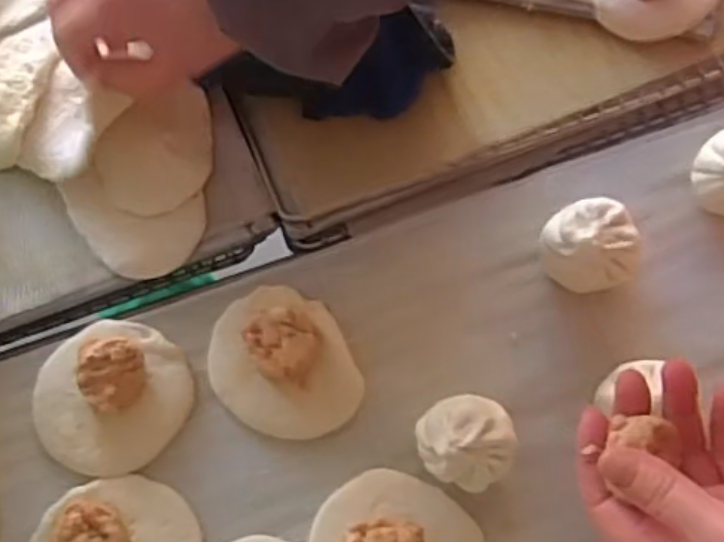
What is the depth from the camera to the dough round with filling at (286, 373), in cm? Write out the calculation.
Edge pixels: (208, 378), (364, 379)
Actual span across the line of sight: about 8.9 cm
Span in pixels = sqrt((364 - 208)^2 + (379 - 378)^2) = 156 px
Focal length: about 850 px
Depth = focal length * actual span / span in pixels = 850 * 8.9 / 156 = 48.5 cm
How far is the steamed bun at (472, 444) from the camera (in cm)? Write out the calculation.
Edge pixels: (415, 442), (518, 442)
Actual span across the line of sight: about 5.6 cm
Span in pixels = 518 - 415 = 103 px
Depth = focal length * actual span / span in pixels = 850 * 5.6 / 103 = 46.2 cm
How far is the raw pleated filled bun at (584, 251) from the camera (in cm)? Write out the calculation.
Edge pixels: (539, 245), (641, 245)
Actual span across the line of sight: about 6.0 cm
Span in pixels = 641 - 539 = 102 px
Depth = focal length * actual span / span in pixels = 850 * 6.0 / 102 = 50.0 cm
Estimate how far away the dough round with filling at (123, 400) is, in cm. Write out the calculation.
Edge pixels: (31, 399), (195, 399)
Actual span across the line of sight: about 9.3 cm
Span in pixels = 195 - 31 = 164 px
Depth = focal length * actual span / span in pixels = 850 * 9.3 / 164 = 48.2 cm
